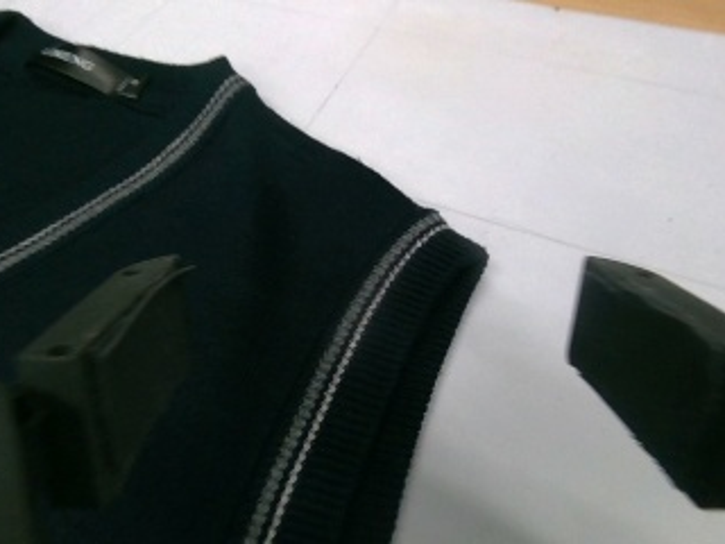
> Does the vest seen at x=141, y=193 sit beyond the 30 cm mark from the camera?
nope
> What's the spatial distance between the vest seen at x=141, y=193 and pixel x=610, y=159? Tell me briefly.
About 18.0 cm apart.
> Report the depth value at pixel x=293, y=266. Tell me briefly.
Maybe 16.3 cm.
> does pixel x=610, y=159 exceed 30 cm in distance from the camera
nope
> Pixel x=424, y=449 vs pixel x=257, y=159: is the first one nearer the camera?
yep
> Pixel x=583, y=60 and pixel x=483, y=157: which one is nearer to the camera? Answer in a sentence.
It's pixel x=483, y=157.
> What's the distance to pixel x=563, y=318 from the camera position? Tell me briefly.
15.8 cm from the camera.
